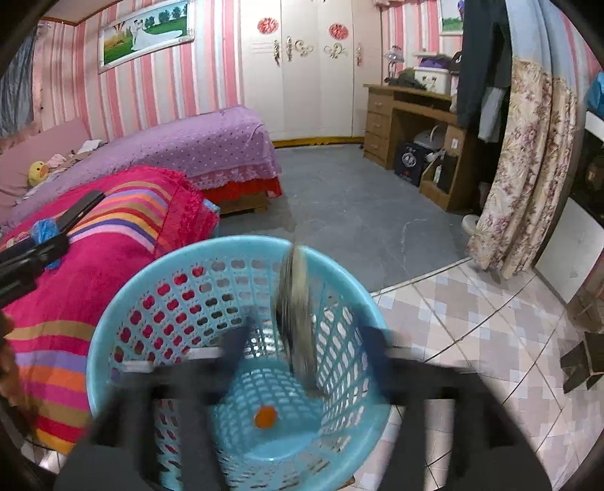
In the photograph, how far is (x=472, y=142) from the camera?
98.6 cm

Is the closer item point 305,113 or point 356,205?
point 356,205

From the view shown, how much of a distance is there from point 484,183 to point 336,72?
1.86 metres

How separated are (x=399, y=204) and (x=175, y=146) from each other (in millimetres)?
1277

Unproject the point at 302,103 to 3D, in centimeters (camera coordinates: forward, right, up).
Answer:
(209.9, -1.2, 150.7)

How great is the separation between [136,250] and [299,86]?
2.38m

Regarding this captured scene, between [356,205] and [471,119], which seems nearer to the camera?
[471,119]

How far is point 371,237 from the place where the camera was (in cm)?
108.2

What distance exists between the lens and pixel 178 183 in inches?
18.42

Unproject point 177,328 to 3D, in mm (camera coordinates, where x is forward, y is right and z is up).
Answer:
(236, -150, -96)

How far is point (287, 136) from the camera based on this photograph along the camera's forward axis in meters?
2.29

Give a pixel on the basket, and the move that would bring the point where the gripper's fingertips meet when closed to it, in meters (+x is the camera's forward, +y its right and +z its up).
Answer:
[125, 302], offset (0.043, -0.173, -0.016)

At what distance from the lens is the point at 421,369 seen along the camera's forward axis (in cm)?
6.6

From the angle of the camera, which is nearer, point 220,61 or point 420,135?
point 420,135

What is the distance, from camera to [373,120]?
1778 millimetres

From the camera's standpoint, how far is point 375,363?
3.01 inches

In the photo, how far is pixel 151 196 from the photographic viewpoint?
0.36 m

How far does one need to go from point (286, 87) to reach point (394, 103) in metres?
1.13
